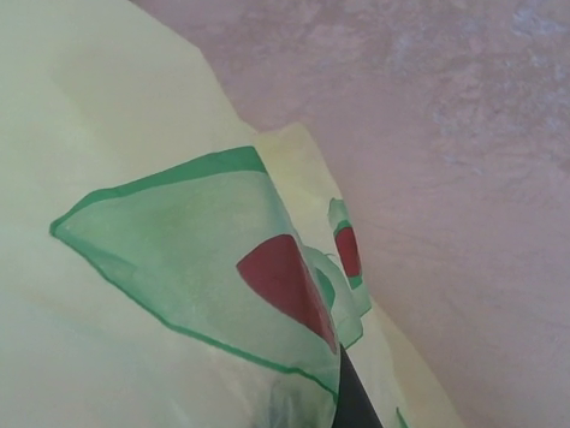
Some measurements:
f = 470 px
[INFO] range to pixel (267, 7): 34 centimetres
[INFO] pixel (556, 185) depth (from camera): 25 centimetres
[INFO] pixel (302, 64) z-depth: 32 centimetres
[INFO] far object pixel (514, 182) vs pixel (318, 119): Pixel (318, 119)
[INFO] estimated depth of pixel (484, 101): 27 centimetres
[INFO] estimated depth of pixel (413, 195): 28 centimetres
